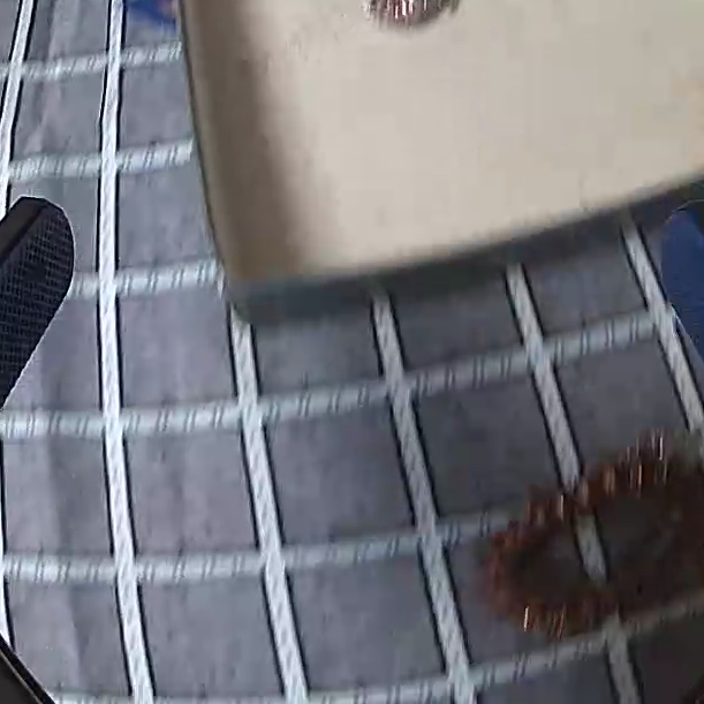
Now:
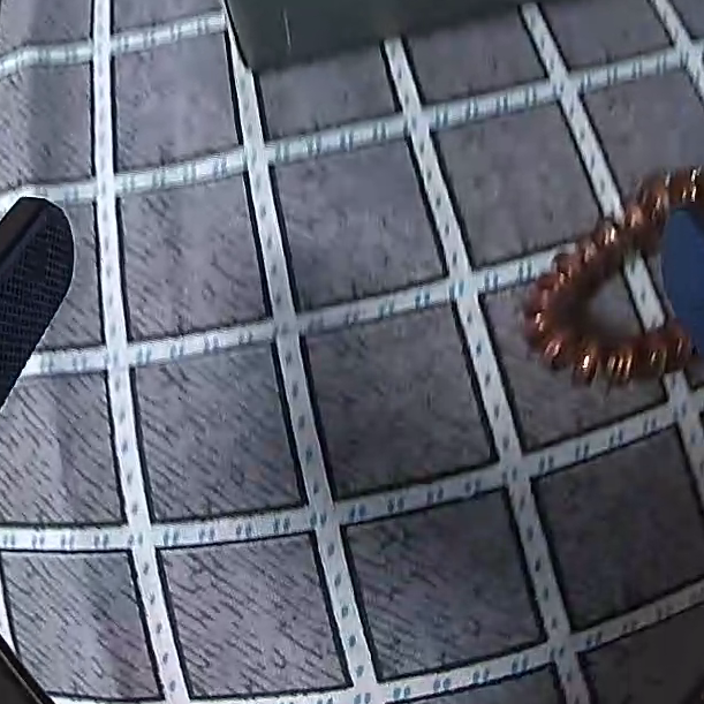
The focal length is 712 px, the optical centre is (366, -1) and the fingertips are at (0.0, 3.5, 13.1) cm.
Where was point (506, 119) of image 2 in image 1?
[481, 389]
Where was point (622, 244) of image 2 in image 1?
[573, 513]
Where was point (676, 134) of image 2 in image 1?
[640, 401]
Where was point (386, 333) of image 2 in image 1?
[359, 574]
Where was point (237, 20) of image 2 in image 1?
[235, 301]
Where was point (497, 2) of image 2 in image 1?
[483, 265]
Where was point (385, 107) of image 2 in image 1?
[370, 371]
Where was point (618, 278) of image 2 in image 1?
[567, 535]
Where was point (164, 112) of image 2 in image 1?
[165, 361]
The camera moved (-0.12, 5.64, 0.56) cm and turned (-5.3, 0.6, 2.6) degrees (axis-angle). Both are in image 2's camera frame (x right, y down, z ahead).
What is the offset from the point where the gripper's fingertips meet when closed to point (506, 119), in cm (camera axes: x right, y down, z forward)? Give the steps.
Same point in image 1: (481, 389)
Lens distortion: too large to triangulate
Depth by eye ~ 17.1 cm
Right of the camera = (x - centre x) * depth / focal length = (506 - 366) * 17.1 / 712 = 3.4 cm
Down from the camera = (y - centre y) * depth / focal length = (119 - (-1)) * 17.1 / 712 = 2.9 cm
From the fingertips = (right, down, depth) - fingertips = (3.4, 2.9, 17.1) - (0.0, 3.5, 13.1) = (3.4, -0.6, 4.0) cm
Between the fingers? no
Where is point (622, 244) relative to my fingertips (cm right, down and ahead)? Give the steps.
Same point in image 1: (573, 513)
Lens distortion: too large to triangulate
Depth by eye ~ 13.9 cm
Right of the camera ~ 5.5 cm
Down from the camera ~ 5.2 cm
From the fingertips = (right, down, depth) - fingertips = (5.5, 5.2, 13.9) - (0.0, 3.5, 13.1) = (5.5, 1.7, 0.8) cm
Between the fingers? no
